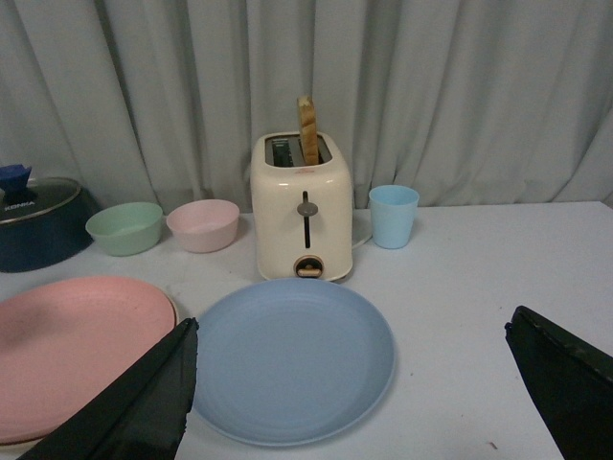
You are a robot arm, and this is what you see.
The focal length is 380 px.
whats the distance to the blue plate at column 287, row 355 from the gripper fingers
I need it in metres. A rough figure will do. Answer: 0.35 m, roughly.
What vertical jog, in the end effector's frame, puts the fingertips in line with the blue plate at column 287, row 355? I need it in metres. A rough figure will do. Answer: The gripper should go 0.26 m down.
